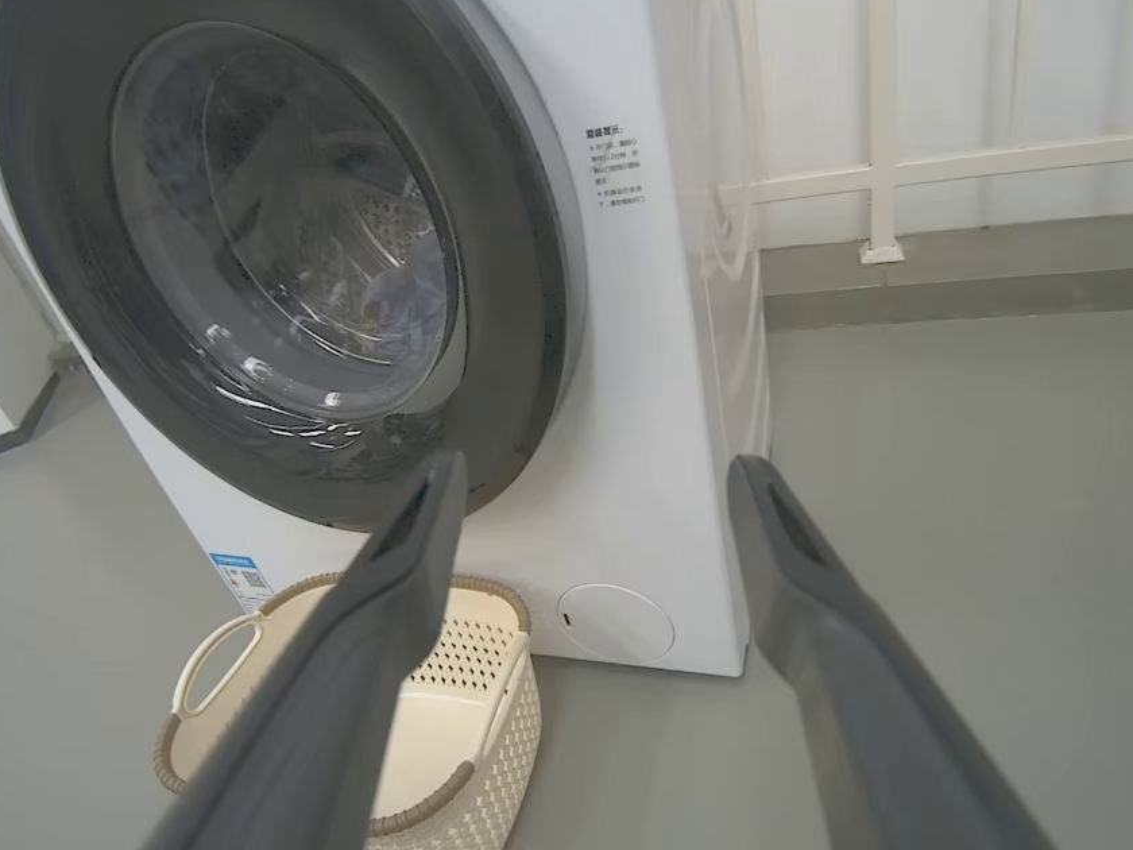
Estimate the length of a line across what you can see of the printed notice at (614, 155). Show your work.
Real size ≈ 4.5 cm
Endpoints: (611, 124), (619, 205)
Size in the image = √((619 - 611)² + (205 - 124)²) = 81 px
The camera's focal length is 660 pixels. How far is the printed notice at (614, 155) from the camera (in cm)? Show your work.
Depth = focal length × real size / size in the image = 660 × 4.5 / 81 = 36.7 cm
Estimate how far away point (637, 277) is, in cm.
41.0
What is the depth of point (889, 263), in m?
1.136
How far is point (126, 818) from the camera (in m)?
0.590
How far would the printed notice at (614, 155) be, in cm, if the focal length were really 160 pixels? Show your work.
Depth = focal length × real size / size in the image = 160 × 4.5 / 81 = 8.9 cm
